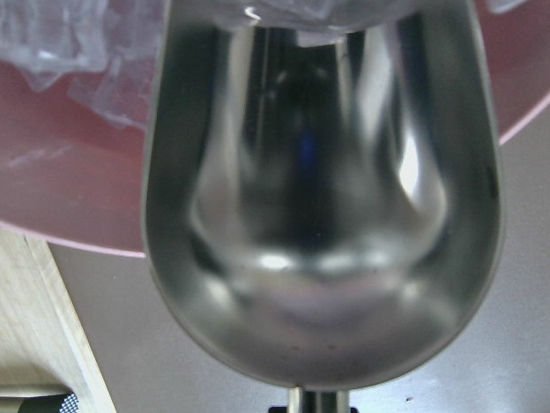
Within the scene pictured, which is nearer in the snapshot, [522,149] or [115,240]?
[115,240]

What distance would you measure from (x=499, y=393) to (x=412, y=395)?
0.259ft

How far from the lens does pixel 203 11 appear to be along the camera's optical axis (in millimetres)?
114

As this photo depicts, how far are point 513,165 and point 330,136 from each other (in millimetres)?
163

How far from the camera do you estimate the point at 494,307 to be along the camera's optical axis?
29.6 cm

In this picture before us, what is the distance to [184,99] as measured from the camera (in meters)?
0.115

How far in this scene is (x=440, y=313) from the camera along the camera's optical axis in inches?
4.71

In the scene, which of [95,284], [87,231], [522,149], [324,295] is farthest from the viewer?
[95,284]

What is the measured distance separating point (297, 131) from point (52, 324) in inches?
9.97

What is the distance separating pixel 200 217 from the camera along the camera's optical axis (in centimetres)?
11.3

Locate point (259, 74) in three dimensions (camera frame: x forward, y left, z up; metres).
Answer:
(0.115, 0.004, 0.037)

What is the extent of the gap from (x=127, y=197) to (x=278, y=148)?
2.87 inches

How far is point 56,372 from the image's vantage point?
31.6 cm

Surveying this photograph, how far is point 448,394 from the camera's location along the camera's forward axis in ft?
1.199

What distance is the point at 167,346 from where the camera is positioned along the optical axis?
323mm

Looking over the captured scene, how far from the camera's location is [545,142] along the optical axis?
0.217 metres

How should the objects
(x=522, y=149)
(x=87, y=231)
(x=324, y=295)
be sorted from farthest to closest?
(x=522, y=149)
(x=87, y=231)
(x=324, y=295)

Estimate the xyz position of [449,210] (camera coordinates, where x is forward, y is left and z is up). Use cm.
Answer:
(11.5, -4.9, -0.1)

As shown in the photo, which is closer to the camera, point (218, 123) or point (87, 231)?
point (218, 123)

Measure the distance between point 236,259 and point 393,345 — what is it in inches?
1.95

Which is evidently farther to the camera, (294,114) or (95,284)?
(95,284)

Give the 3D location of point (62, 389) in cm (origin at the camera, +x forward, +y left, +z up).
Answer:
(32.8, 17.1, -14.7)

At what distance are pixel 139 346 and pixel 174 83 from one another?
265 mm
